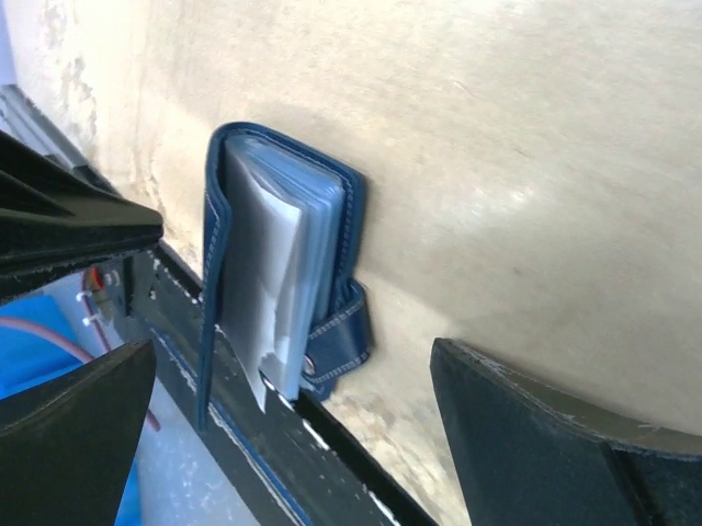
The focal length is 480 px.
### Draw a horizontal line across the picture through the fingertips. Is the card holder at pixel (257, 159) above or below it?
In the picture, the card holder at pixel (257, 159) is above the fingertips.

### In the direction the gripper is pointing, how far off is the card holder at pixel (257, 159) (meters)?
0.067 m along the approach axis.

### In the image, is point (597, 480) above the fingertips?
No.

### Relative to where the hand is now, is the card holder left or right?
That's left.

